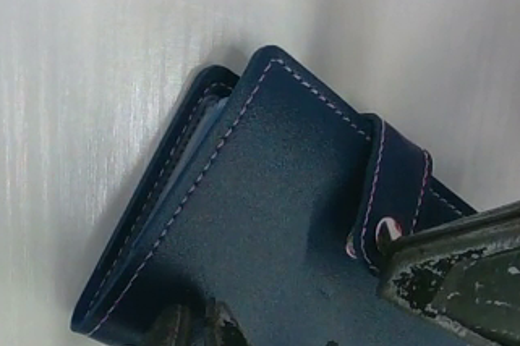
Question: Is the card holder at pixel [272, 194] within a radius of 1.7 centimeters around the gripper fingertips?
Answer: No

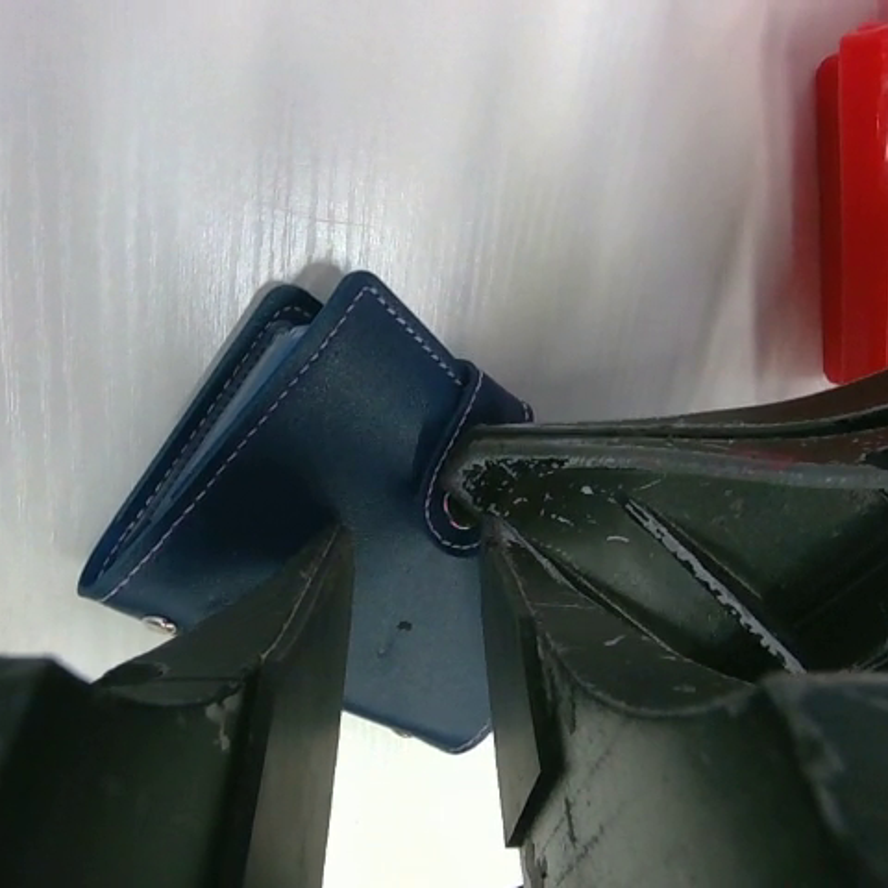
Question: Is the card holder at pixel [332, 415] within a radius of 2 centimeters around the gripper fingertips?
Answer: No

